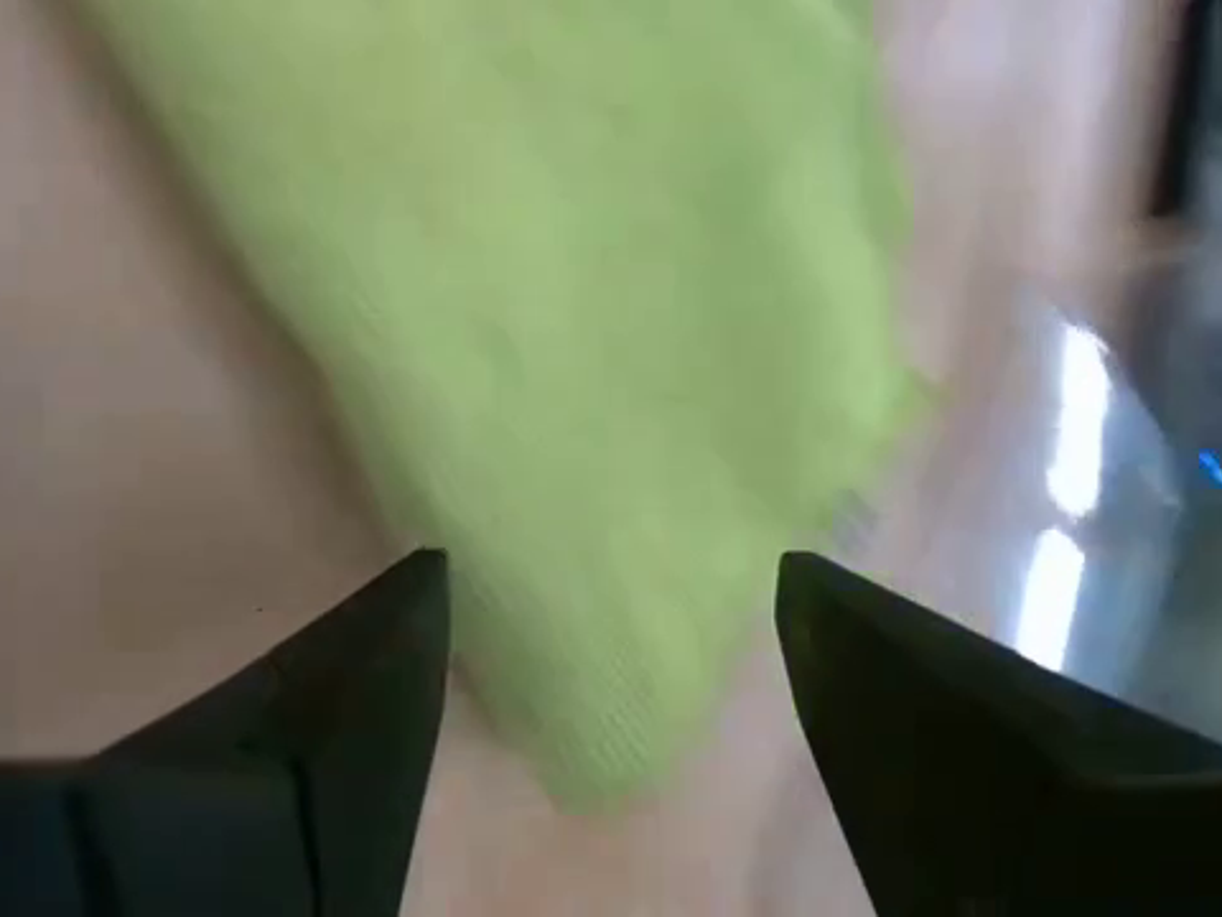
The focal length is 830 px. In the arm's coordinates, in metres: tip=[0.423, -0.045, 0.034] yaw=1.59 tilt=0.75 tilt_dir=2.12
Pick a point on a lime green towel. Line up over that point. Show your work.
Lime green towel: at (556, 199)
Spot straight below the gripper: (474, 574)
Offset right in the picture: about 0.016 m
Offset up in the picture: about 0.065 m
Picture right, in the arm's axes = (cos(yaw), sin(yaw)) = (cos(1.59), sin(1.59)) = (-0.019, 1.000)
Picture up, in the arm's axes = (-sin(yaw), cos(yaw)) = (-1.000, -0.019)
Move = offset right * picture right + offset up * picture up = 0.016 * (-0.019, 1.000) + 0.065 * (-1.000, -0.019) = (-0.065, 0.015) m
Target = tip + move = (0.423, -0.045) + (-0.065, 0.015) = (0.358, -0.030) m
Length of the move = sqrt((-0.065)^2 + 0.015^2) = 0.067 m
Lined up to begin with (within 0.02 m)? 0.067 >= 0.02, so no
